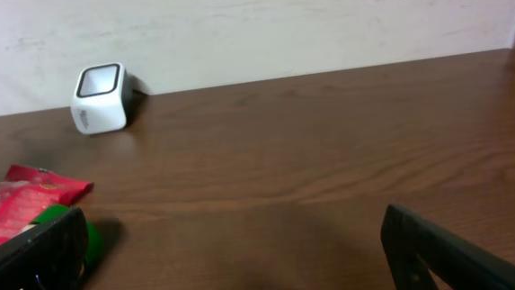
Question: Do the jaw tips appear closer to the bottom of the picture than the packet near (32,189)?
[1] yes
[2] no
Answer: [1]

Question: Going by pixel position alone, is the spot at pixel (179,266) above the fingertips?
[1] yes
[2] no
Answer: [2]

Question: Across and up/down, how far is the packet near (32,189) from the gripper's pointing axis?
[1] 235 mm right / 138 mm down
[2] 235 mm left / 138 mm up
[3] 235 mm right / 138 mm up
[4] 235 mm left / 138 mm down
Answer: [4]

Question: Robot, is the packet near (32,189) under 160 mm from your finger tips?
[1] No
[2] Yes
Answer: [1]

